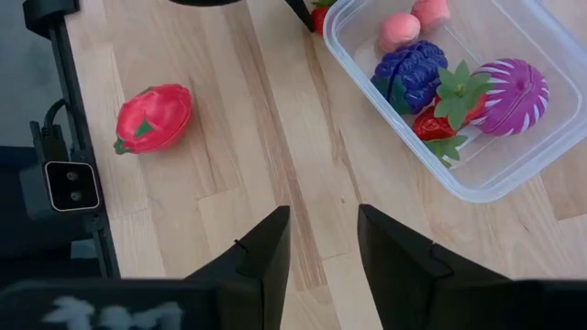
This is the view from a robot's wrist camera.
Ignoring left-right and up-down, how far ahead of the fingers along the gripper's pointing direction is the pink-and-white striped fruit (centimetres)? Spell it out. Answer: ten centimetres
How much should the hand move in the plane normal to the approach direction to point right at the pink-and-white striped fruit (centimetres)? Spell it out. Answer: right: fourteen centimetres, up: three centimetres
